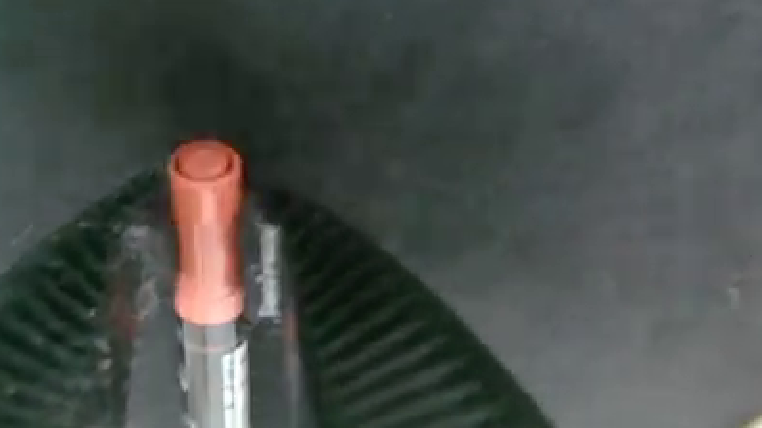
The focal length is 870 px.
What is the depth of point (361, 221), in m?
0.132
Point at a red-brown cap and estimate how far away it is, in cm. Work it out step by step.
Location: (206, 217)
Endpoints: (207, 141), (207, 325)
Size in pixels = 325 − 141 = 184 px
Actual size ≈ 2.8 cm
Distance from the camera = focal length × actual size / size in pixels = 870 × 2.8 / 184 = 13.2 cm
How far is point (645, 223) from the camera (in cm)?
12.8
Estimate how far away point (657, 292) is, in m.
0.135
